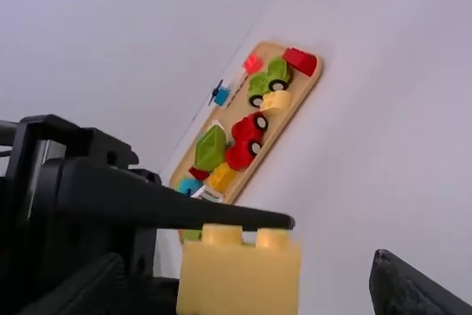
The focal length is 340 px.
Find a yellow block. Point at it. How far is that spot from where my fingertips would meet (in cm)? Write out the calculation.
Where the fingertips would meet: at (246, 270), depth ≈ 9.5 cm
Yellow block: at (238, 285), depth ≈ 9.1 cm
Forward = object depth - fingertip depth = 9.1 - 9.5 = -0.4 cm
Right of the fingertips ≈ -0.2 cm
Down from the fingertips ≈ 0.3 cm
Distance = sqrt(forward^2 + right^2 + down^2) = sqrt((-0.4)^2 + (-0.2)^2 + 0.3^2) = 0.5 cm
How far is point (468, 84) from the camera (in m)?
0.304
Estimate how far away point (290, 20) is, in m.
0.667
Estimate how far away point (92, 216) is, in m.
0.115
